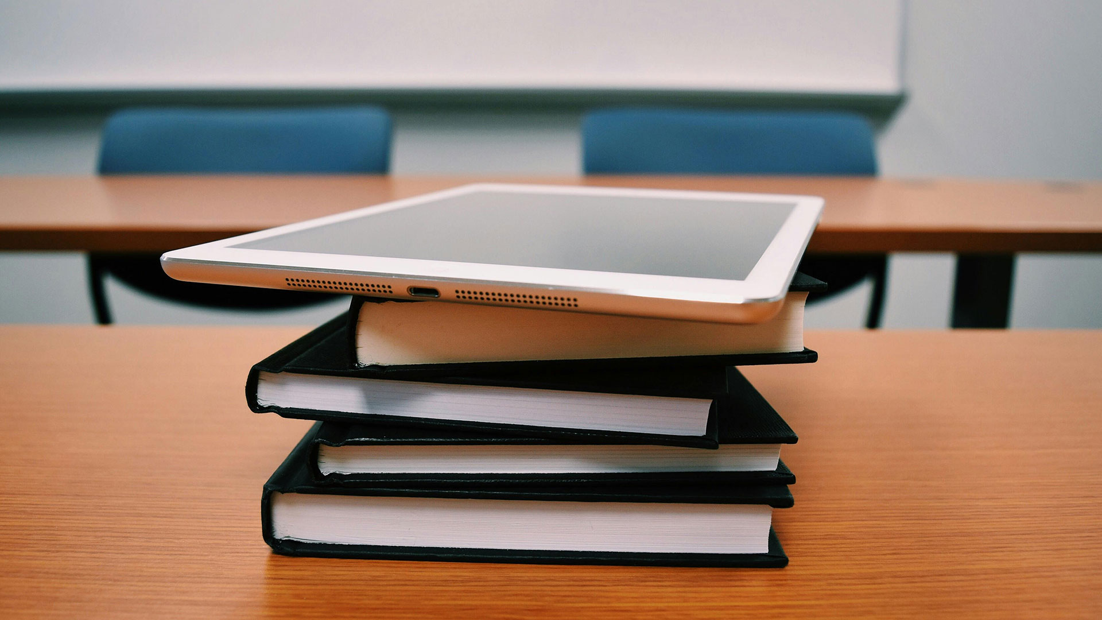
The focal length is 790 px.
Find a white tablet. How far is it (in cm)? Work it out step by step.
Pixel: (536, 251)
Edges: (161, 262), (806, 245)
Apparent size = sqrt((806 - 161)**2 + (262 - 245)**2) = 645 px
Physical size ~ 18.3 cm
Depth = focal length * physical size / apparent size = 790 * 18.3 / 645 = 22.4 cm
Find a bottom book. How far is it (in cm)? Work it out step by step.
Pixel: (522, 522)
Edges: (262, 513), (772, 531)
Apparent size = sqrt((772 - 262)**2 + (531 - 513)**2) = 510 px
Physical size ~ 14.5 cm
Depth = focal length * physical size / apparent size = 790 * 14.5 / 510 = 22.5 cm
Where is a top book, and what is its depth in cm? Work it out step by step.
Pixel: (559, 332)
Edges: (354, 336), (800, 332)
Apparent size = sqrt((800 - 354)**2 + (336 - 332)**2) = 446 px
Physical size ~ 12.8 cm
Depth = focal length * physical size / apparent size = 790 * 12.8 / 446 = 22.7 cm
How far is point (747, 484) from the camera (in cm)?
22.4
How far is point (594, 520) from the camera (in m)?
0.224
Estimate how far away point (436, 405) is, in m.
0.230
